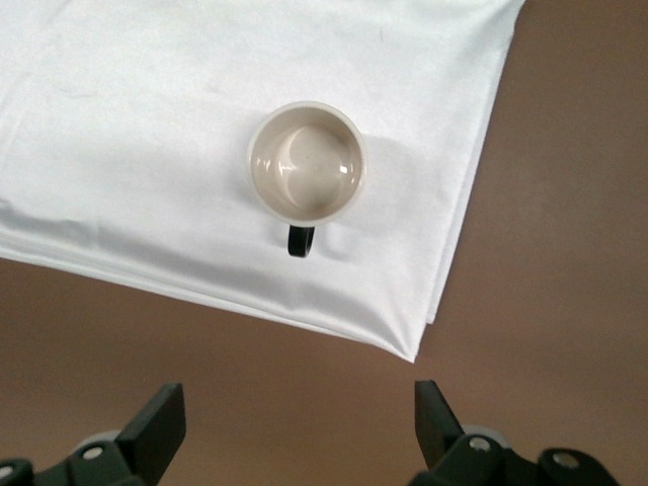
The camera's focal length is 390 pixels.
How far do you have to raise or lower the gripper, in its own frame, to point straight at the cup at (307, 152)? 12cm up
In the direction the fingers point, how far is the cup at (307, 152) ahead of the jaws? ~24cm
